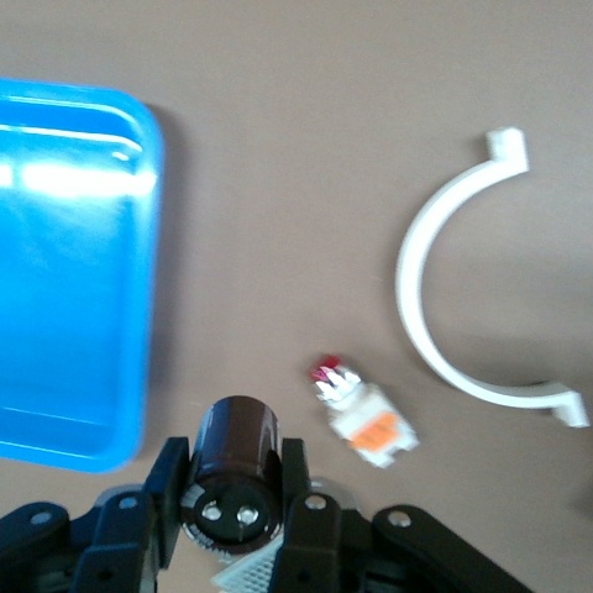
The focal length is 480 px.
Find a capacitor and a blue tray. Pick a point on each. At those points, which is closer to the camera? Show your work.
Capacitor: pixel (230, 503), depth ~ 13.0 cm
Blue tray: pixel (14, 192), depth ~ 34.6 cm
Depths: 13.0 < 34.6
Answer: capacitor
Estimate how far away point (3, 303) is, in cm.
36.2
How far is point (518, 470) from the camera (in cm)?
34.5
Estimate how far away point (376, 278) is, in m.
0.332
